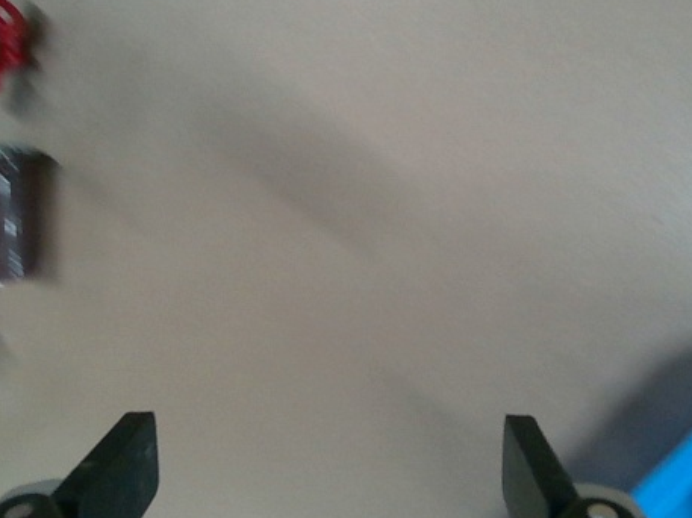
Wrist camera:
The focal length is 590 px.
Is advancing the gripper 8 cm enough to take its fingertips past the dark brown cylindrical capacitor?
No.
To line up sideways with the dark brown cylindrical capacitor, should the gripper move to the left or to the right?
left
